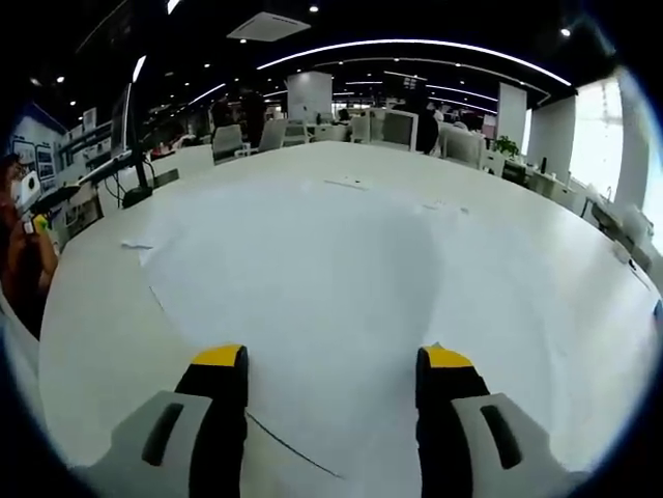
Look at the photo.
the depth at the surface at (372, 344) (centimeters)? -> 12.5 centimeters
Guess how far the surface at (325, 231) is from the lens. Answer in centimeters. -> 23.8 centimeters
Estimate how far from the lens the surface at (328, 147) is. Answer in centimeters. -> 78.3 centimeters
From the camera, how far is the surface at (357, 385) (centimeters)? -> 10.3 centimeters
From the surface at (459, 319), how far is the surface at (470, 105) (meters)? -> 6.294 meters
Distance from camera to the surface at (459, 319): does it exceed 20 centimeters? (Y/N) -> N
